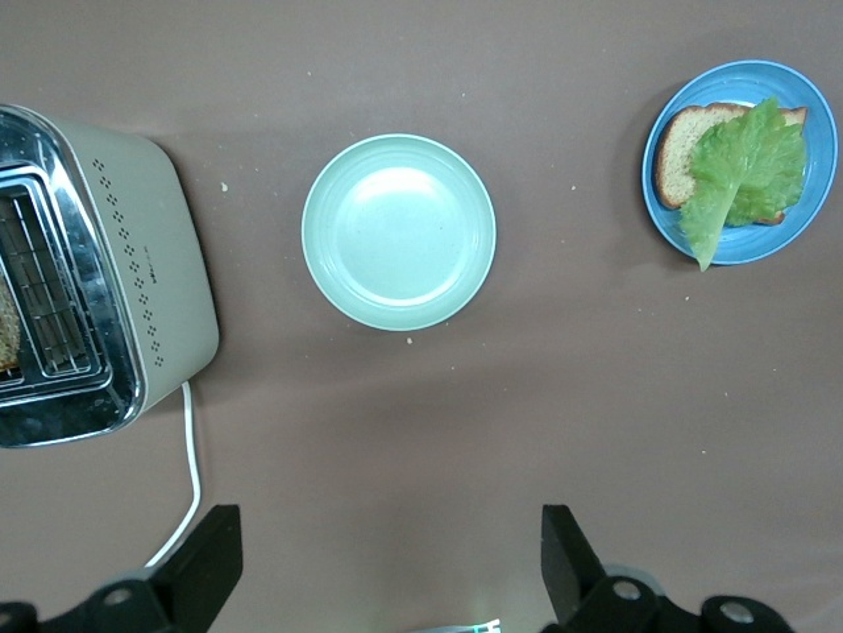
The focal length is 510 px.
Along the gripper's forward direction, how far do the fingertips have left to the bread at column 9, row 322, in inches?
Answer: around 8.7 in
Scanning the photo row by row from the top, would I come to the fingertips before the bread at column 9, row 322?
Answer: no
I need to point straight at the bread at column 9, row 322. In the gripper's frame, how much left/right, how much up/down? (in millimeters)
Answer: 303 mm to the left, 43 mm up
